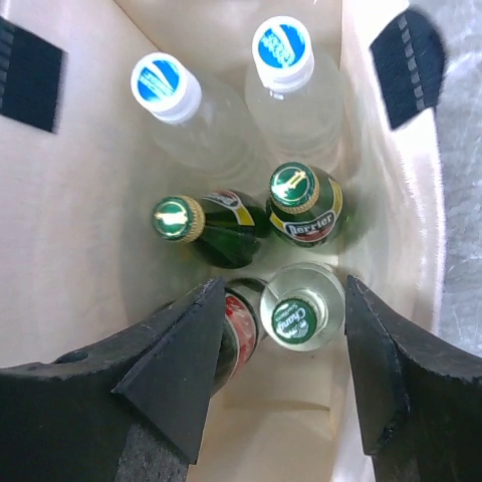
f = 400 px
The estimated width of the green cap is 0.026 metres.
In the real scene, the cola bottle @ (237, 325) and the canvas bag @ (59, 231) are separated by 0.112 metres, point to point.
The z-distance from the camera to the canvas bag is 0.194 metres.
